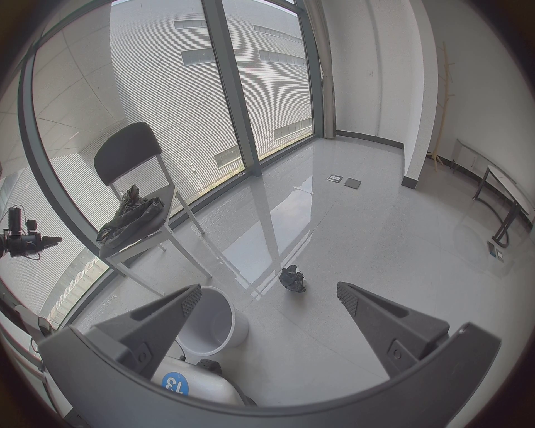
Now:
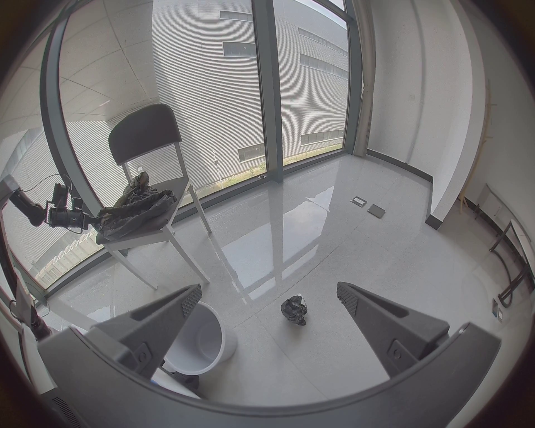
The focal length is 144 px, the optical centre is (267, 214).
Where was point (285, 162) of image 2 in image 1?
[261, 157]
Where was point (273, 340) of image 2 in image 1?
[281, 314]
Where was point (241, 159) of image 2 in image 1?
[219, 164]
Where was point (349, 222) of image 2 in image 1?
[329, 198]
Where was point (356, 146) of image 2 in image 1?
[325, 129]
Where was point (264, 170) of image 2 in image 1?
[242, 168]
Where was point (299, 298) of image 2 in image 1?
[294, 267]
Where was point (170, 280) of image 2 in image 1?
[175, 284]
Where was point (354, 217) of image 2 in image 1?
[332, 192]
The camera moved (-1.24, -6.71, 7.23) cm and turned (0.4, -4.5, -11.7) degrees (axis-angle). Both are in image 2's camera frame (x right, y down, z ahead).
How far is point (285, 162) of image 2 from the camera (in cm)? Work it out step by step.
Same point in image 1: (261, 157)
Lens distortion: small
Without the rotation = (261, 157) rotated by (-0.4, 4.5, 11.7) degrees = (284, 159)
Shift in y = 159 - 162 = -3 px, too small to triangulate
Depth ≈ 150.8 cm
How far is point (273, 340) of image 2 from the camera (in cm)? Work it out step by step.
Same point in image 1: (281, 314)
Lens distortion: too large to triangulate
Depth ≈ 46.6 cm
